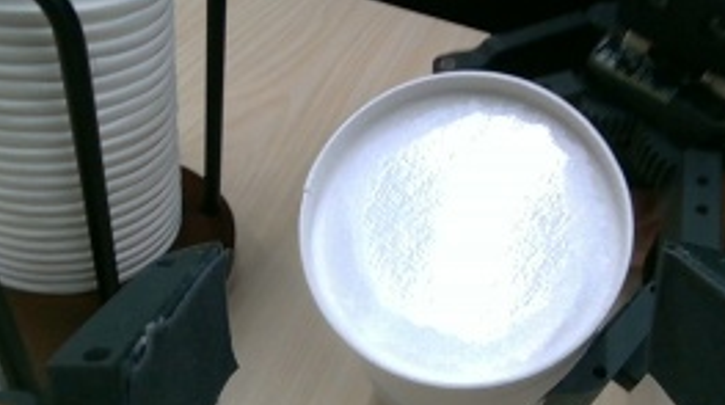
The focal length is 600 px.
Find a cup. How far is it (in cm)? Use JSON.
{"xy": [467, 213], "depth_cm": 9.8}
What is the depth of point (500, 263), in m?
0.095
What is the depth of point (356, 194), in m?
0.103
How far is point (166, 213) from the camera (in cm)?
21.5
